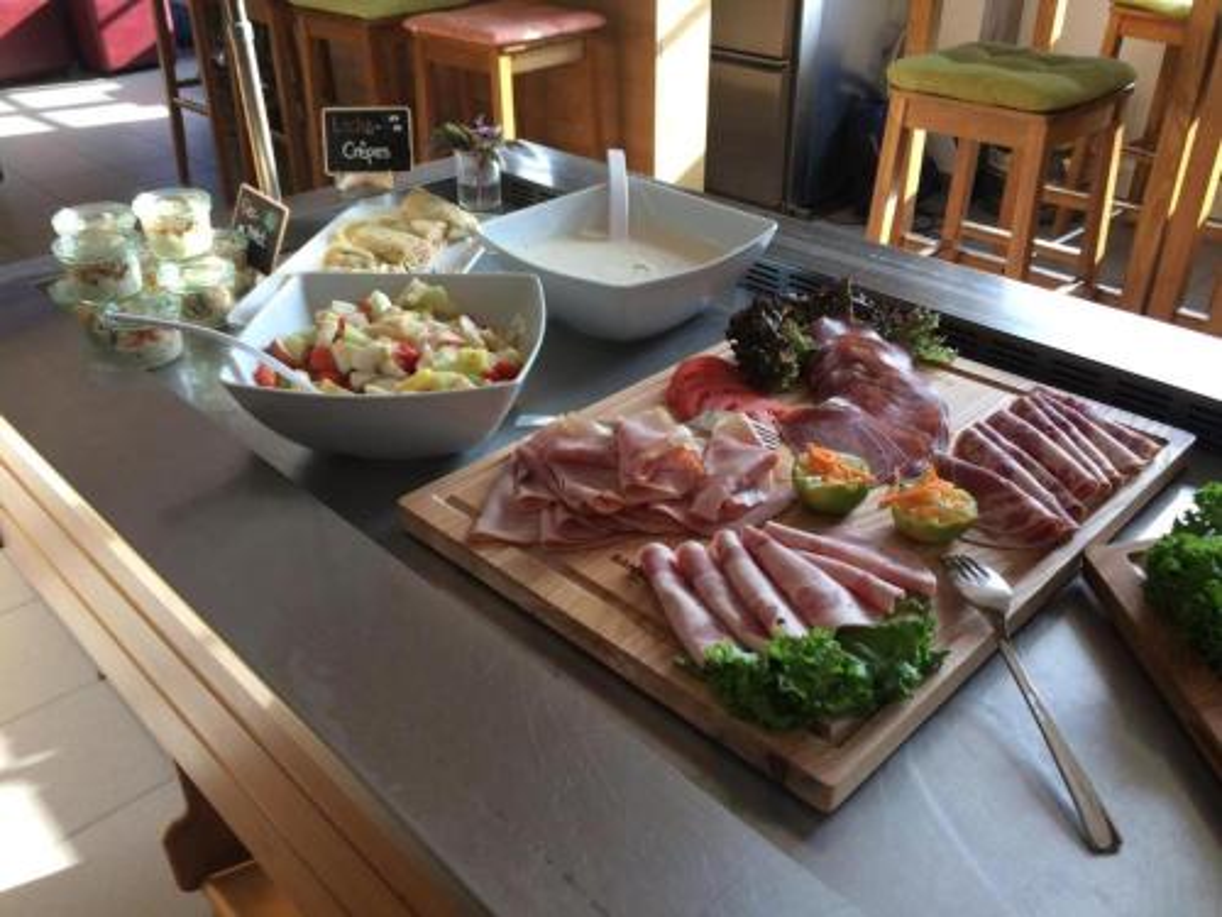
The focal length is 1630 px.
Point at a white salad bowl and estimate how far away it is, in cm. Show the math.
Position in the image: (389, 409)
Endpoints: (230, 392), (538, 348)
Apparent size = √((538 - 230)² + (392 - 348)²) = 311 px
Actual size ≈ 21.7 cm
Distance = focal length × actual size / apparent size = 1630 × 21.7 / 311 = 113.7 cm
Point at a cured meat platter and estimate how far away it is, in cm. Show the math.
Position in the image: (651, 649)
Endpoints: (409, 531), (1179, 465)
Apparent size = √((1179 - 409)² + (531 - 465)²) = 773 px
Actual size ≈ 48.1 cm
Distance = focal length × actual size / apparent size = 1630 × 48.1 / 773 = 101.4 cm
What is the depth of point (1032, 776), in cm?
91.6
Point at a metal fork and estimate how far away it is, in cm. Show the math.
Position in the image: (1059, 747)
Endpoints: (964, 556), (1110, 852)
Apparent size = √((1110 - 964)² + (852 - 556)²) = 330 px
Actual size ≈ 20.1 cm
Distance = focal length × actual size / apparent size = 1630 × 20.1 / 330 = 99.3 cm
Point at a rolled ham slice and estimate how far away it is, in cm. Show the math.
Position in the image: (861, 558)
Endpoints: (766, 526), (937, 583)
Apparent size = √((937 - 766)² + (583 - 526)²) = 180 px
Actual size ≈ 11.2 cm
Distance = focal length × actual size / apparent size = 1630 × 11.2 / 180 = 101.4 cm
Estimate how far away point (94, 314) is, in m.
1.279
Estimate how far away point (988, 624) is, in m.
0.996
